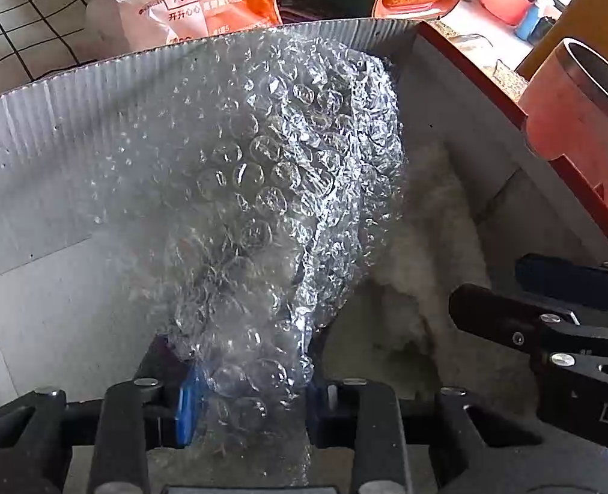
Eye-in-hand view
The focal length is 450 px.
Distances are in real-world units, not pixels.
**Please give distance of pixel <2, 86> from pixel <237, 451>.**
Roughly 302 mm.

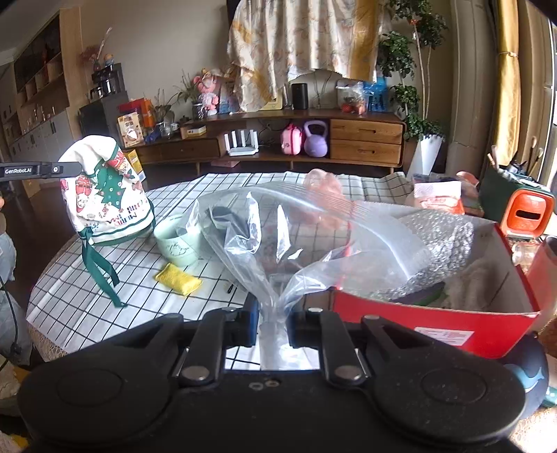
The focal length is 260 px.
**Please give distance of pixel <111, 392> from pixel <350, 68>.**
Roughly 2011 mm.

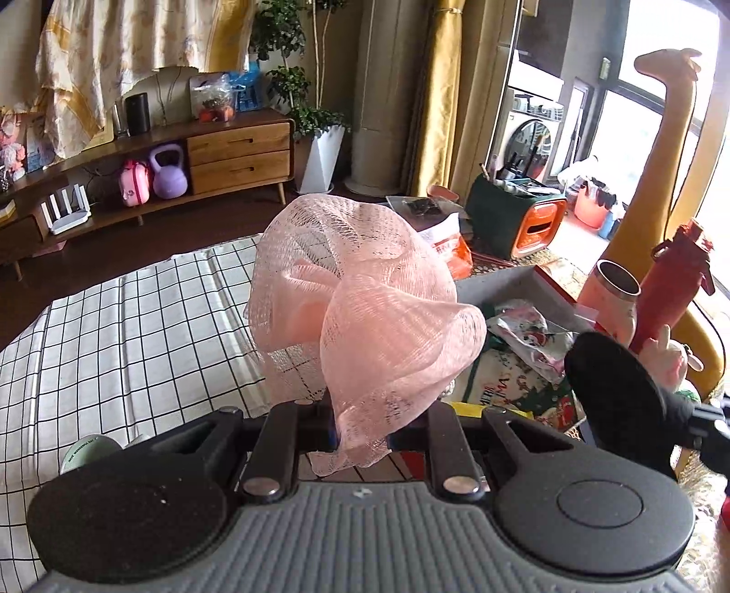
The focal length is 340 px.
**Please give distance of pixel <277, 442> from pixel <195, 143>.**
Roughly 1591 mm.

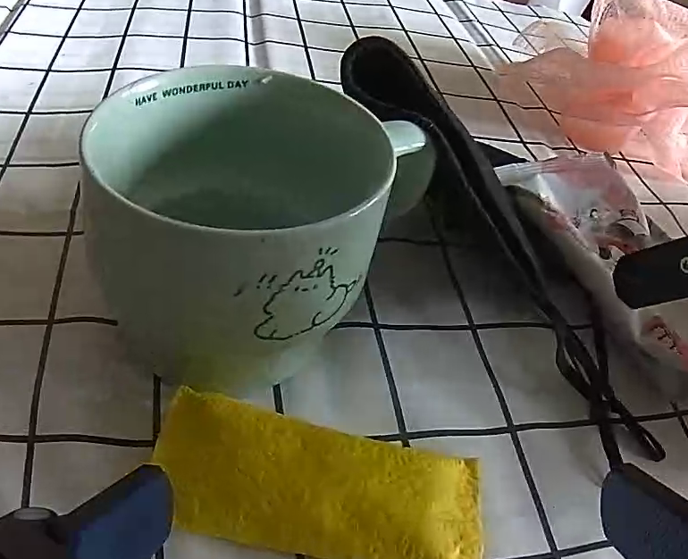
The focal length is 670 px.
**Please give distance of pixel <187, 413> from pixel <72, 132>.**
Roughly 177 mm.

